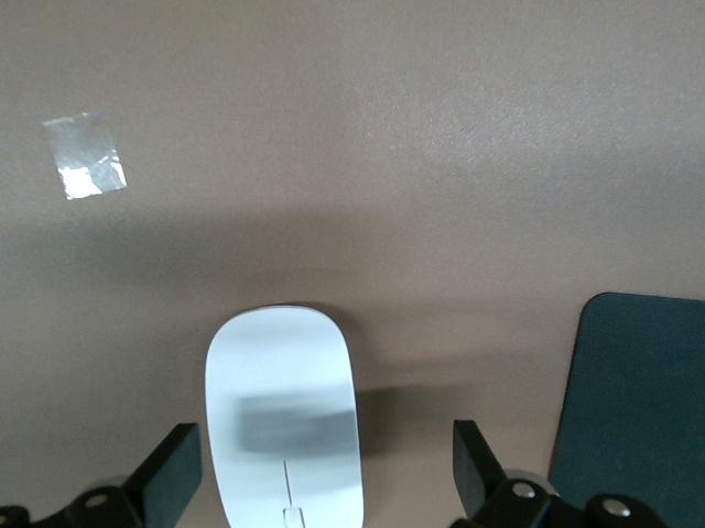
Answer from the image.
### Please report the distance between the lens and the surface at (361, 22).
~15.9 centimetres

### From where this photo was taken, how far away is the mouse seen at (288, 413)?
~16.8 centimetres

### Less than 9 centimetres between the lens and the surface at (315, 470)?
no

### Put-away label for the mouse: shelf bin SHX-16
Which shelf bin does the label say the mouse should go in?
SHX-16

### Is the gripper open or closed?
The gripper is open, with its two fingers spread apart.

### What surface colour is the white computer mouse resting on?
A beige or tan surface

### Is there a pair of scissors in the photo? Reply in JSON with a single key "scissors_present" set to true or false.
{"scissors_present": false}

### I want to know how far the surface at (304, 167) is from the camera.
~16.7 centimetres

